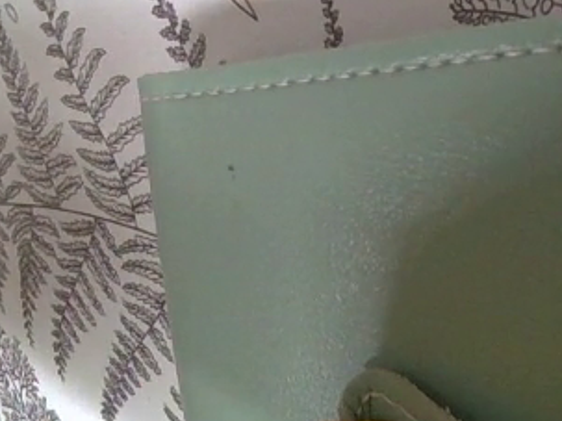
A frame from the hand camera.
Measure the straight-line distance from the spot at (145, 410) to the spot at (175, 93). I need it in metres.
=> approx. 0.078 metres
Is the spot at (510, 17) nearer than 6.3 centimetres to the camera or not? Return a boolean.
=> false
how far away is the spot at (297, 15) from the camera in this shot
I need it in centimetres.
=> approx. 10.7 centimetres
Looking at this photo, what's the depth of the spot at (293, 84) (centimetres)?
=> approx. 9.0 centimetres
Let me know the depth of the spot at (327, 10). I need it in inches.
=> approx. 4.1 inches
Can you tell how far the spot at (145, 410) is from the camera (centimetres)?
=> approx. 15.5 centimetres
